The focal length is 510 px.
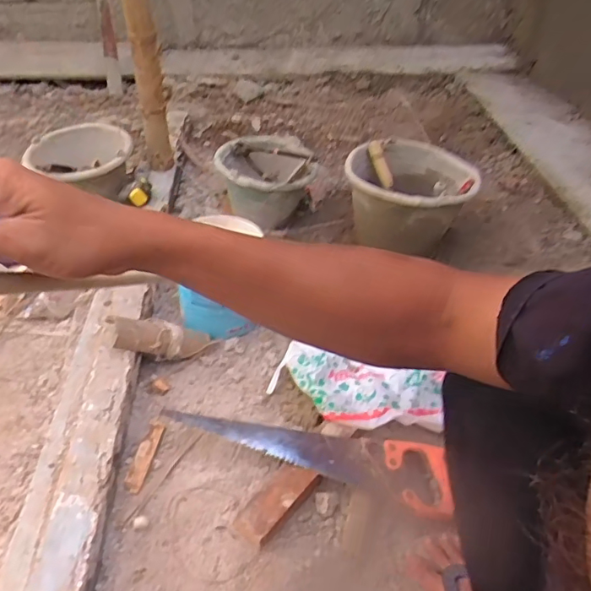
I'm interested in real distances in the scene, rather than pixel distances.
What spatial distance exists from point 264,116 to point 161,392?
116.8cm

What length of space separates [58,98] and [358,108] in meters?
1.123

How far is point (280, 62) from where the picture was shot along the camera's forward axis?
7.032ft

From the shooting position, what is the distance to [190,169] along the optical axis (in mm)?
1437

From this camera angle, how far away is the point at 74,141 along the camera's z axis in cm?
128.3

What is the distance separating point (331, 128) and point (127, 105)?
0.725 meters

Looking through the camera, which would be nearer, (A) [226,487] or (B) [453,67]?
(A) [226,487]

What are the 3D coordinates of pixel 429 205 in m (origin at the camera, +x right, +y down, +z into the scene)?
(0.267, -0.179, 1.025)

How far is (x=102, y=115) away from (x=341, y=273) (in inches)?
65.48

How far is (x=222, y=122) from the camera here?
1.681 meters

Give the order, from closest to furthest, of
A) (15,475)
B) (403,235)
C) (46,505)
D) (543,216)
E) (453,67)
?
(46,505) < (15,475) < (403,235) < (543,216) < (453,67)

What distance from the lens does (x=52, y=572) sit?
2.053 ft

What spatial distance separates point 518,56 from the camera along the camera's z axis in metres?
1.807

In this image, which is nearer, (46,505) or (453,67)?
(46,505)

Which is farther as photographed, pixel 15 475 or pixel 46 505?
pixel 15 475

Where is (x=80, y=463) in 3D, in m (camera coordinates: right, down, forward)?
(-0.310, 0.243, 0.741)

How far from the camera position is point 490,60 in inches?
75.87

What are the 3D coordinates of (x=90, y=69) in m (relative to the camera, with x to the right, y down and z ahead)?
(-0.821, -0.905, 2.060)

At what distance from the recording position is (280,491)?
2.418 feet

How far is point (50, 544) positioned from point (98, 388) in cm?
25.3

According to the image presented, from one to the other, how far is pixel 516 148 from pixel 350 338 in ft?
4.342

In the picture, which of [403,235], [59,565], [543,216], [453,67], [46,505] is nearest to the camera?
[59,565]

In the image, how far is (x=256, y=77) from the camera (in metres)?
2.113
